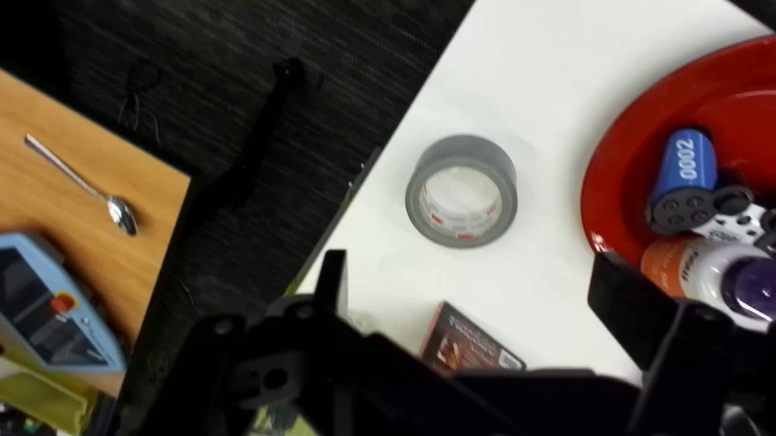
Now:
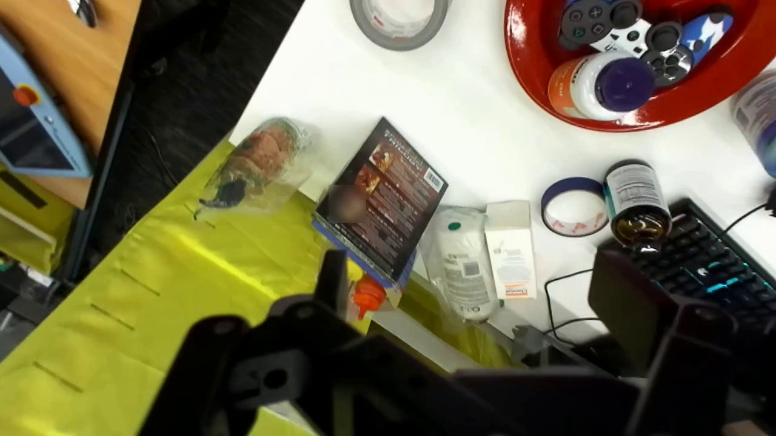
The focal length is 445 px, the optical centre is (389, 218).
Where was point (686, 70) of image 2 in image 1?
out of view
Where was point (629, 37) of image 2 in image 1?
[739, 222]
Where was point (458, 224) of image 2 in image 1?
hidden
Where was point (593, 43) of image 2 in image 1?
[693, 228]
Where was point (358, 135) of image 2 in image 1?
[419, 320]
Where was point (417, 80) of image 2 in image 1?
[481, 264]
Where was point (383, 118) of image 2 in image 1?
[446, 304]
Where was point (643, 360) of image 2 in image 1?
on the gripper
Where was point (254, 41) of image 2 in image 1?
[284, 190]
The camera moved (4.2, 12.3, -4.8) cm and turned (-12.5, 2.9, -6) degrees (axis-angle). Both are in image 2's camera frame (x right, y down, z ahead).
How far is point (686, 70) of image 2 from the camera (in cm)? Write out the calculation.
Same point in image 1: out of view, so can't triangulate
Depth ~ 42.9 cm
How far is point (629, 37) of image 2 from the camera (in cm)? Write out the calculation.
Same point in image 1: (739, 222)
Lens distortion: small
Without the rotation = (739, 222) rotated by (12.5, -2.9, 6) degrees = (711, 160)
Disparity in y = 160 - 37 = 123 px
Pixels from centre = 160 - 218 = -58 px
Depth = (focal length * move down - pixels from centre * move ahead) / disparity = (445 * 12.3 - (-58) * (-4.8)) / 123 = (5473.5 - 278.4) / 123 = 5195.1 / 123 = 42.2 cm
